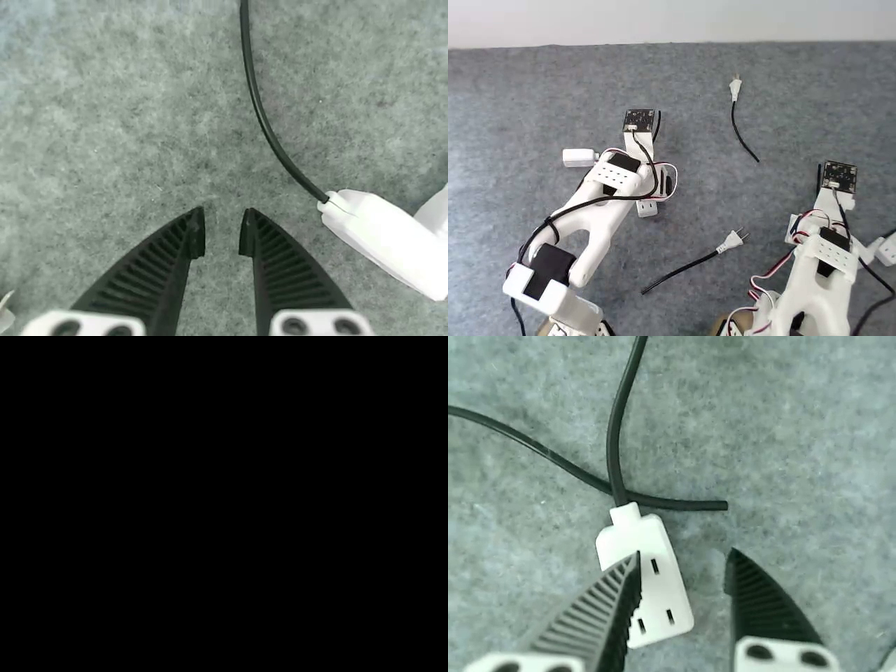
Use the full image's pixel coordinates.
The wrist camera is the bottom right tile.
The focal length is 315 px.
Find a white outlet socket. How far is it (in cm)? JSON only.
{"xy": [646, 581], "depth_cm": 12.4}
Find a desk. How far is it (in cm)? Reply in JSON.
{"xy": [812, 420], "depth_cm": 14.1}
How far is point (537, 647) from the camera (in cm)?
7.9
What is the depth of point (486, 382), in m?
0.12
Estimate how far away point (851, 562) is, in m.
0.15
